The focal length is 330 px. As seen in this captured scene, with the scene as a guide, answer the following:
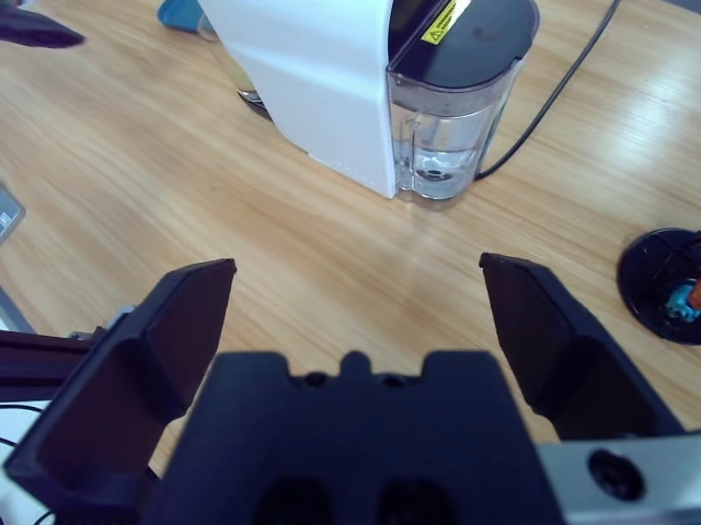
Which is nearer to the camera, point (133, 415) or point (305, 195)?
point (133, 415)

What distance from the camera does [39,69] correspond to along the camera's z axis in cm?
55.1

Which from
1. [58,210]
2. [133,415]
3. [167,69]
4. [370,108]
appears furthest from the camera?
[167,69]

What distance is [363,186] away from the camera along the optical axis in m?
0.381

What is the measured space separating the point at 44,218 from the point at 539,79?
67.8cm

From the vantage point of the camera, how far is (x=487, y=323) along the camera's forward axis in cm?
31.7

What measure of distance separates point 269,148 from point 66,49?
492mm

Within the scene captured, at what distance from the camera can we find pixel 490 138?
288 millimetres

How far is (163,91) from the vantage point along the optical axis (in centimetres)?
47.8

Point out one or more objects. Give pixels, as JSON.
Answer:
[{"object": "black cable", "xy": [560, 86]}]

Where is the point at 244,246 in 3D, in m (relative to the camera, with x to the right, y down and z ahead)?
(-0.135, -0.036, 0.384)

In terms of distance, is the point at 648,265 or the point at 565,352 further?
the point at 648,265

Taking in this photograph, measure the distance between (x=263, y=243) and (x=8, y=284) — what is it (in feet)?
1.220

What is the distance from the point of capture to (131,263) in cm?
40.2

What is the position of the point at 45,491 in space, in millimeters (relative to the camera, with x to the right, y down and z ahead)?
(-50, 34, 49)

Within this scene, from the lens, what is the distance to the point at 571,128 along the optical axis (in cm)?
35.8

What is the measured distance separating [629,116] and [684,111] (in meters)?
0.061

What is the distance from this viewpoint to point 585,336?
7.1cm
